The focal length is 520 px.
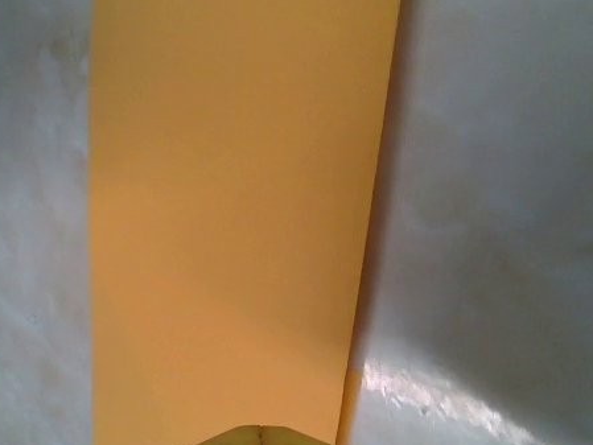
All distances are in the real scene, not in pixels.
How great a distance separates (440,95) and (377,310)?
4.6cm

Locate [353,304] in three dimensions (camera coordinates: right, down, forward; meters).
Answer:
(0.013, 0.018, 0.117)

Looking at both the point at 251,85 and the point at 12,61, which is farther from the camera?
the point at 12,61

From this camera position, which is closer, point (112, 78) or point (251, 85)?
point (251, 85)

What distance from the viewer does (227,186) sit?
0.432 ft

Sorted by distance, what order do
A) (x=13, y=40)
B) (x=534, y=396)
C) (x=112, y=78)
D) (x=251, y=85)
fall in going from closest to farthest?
(x=534, y=396)
(x=251, y=85)
(x=112, y=78)
(x=13, y=40)

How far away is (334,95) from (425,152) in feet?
0.076

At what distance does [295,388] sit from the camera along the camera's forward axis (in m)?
0.129

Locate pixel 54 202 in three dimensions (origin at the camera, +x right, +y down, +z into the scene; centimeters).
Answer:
(-8.4, -0.7, 17.4)

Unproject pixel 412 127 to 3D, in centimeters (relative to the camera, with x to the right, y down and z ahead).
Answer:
(2.3, -1.8, 10.5)

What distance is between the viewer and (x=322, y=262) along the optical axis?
12.0 centimetres

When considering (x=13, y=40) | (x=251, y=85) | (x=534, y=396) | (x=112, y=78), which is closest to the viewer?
(x=534, y=396)

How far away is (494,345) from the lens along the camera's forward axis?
0.333ft

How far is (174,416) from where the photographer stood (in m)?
0.155

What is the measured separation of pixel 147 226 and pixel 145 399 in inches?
2.27

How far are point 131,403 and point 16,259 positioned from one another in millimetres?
76

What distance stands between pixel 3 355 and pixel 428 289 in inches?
7.55

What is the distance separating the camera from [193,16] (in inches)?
5.13

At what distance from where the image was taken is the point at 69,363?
18.4 cm

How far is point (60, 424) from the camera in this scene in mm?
194

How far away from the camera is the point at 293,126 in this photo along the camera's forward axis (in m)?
0.119

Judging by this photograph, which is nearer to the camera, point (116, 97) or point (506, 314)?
point (506, 314)

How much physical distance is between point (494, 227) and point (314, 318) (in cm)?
4.6
